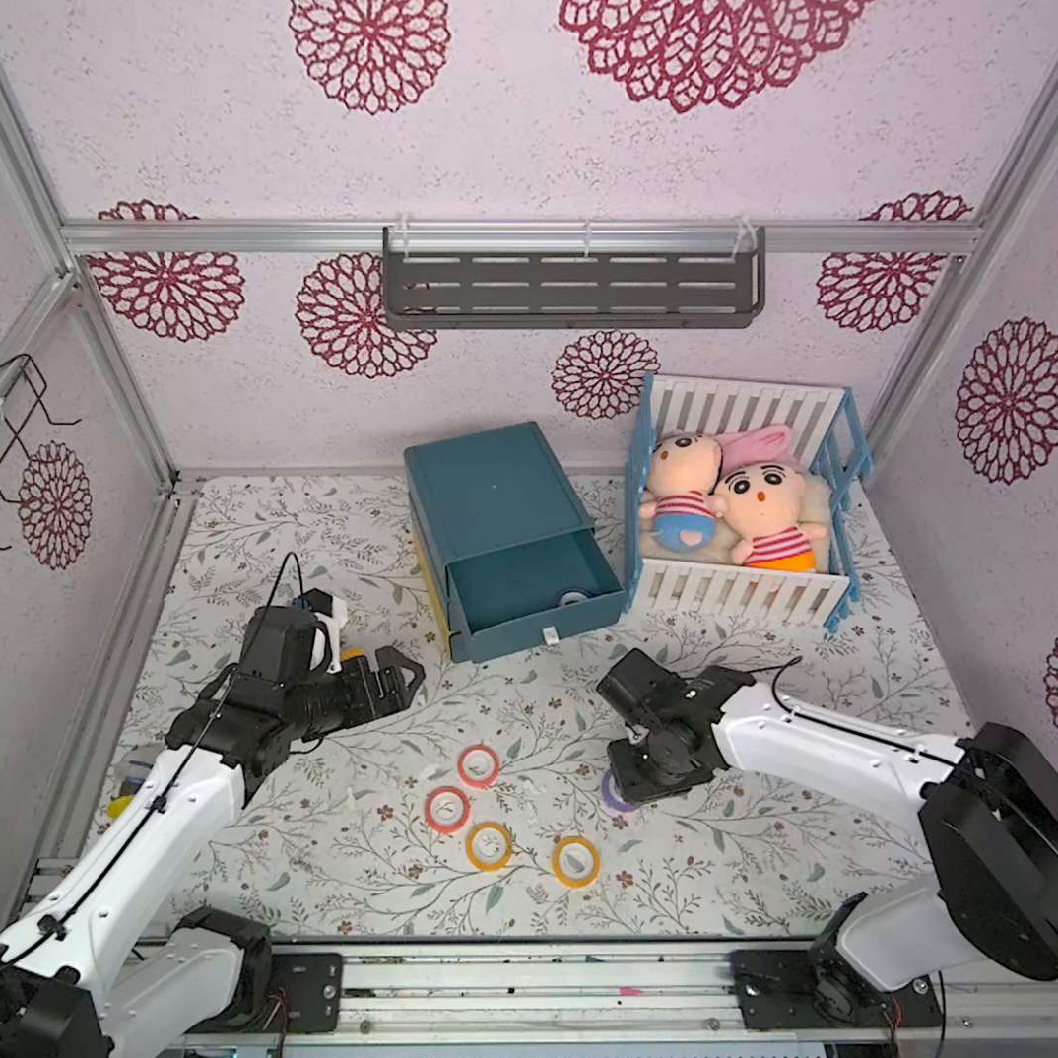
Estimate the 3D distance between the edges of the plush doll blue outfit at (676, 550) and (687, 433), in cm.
17.1
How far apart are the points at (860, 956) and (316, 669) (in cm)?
54.5
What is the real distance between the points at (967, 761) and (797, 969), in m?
0.417
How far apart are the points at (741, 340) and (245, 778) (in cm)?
93.4
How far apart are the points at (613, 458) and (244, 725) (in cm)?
85.1
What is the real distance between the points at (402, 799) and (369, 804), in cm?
3.9
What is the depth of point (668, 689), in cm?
70.7
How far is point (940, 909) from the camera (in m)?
0.511
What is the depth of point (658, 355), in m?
1.130
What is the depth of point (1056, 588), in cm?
86.2
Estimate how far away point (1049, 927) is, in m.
0.429
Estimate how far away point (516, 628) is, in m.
0.793
